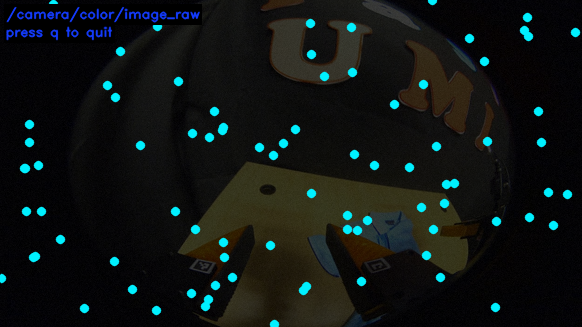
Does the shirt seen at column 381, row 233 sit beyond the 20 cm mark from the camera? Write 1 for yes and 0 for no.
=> 1
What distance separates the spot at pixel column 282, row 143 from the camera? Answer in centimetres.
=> 55.0
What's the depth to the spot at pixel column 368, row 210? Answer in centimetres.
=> 44.7
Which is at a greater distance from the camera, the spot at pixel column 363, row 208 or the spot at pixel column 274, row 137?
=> spot at pixel column 274, row 137
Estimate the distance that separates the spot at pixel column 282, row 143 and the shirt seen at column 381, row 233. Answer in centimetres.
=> 49.2
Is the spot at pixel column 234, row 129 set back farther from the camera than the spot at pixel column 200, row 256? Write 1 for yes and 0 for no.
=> 1
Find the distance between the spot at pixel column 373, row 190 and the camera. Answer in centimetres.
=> 54.6
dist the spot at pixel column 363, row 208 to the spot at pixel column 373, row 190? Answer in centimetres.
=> 13.9
